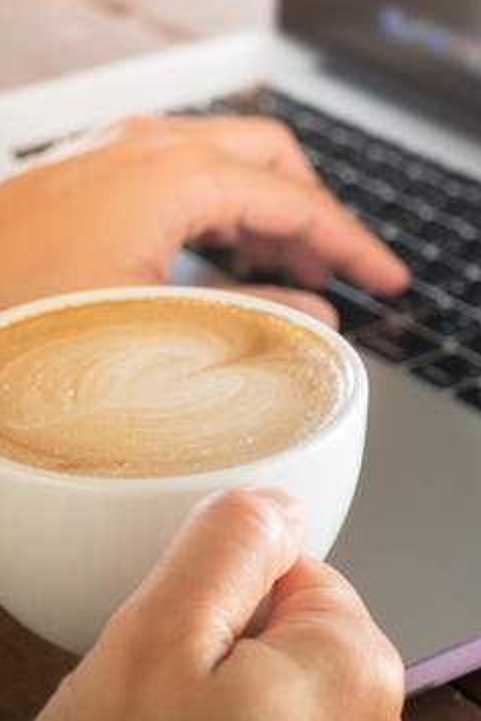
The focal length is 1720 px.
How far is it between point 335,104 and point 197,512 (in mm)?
595

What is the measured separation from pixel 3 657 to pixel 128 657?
4.2 inches

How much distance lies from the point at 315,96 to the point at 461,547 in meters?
0.49

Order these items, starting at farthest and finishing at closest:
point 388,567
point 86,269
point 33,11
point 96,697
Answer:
point 33,11
point 86,269
point 388,567
point 96,697

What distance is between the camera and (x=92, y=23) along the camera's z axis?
1.17m

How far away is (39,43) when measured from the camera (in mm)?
1139

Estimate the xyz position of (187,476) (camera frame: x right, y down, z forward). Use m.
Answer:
(-0.01, 0.03, 0.44)

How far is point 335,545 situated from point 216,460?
10cm

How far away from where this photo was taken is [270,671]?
411 mm

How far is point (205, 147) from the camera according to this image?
756 millimetres

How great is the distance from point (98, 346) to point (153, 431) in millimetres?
49

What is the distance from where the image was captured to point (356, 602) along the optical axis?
0.45 m

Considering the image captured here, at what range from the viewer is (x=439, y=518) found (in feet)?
1.90

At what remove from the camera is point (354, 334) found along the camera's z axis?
727 mm

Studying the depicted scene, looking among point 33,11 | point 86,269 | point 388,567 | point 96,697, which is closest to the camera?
point 96,697

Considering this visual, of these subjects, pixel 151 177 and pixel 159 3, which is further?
pixel 159 3

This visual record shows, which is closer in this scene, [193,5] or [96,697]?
[96,697]

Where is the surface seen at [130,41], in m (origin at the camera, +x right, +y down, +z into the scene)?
(-0.07, -0.21, 1.14)

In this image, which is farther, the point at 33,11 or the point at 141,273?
the point at 33,11

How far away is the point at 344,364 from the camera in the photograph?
50cm

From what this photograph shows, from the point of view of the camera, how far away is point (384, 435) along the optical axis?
63 cm

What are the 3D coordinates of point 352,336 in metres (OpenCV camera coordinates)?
(0.05, -0.01, 0.72)

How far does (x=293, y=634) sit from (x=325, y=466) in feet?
0.17
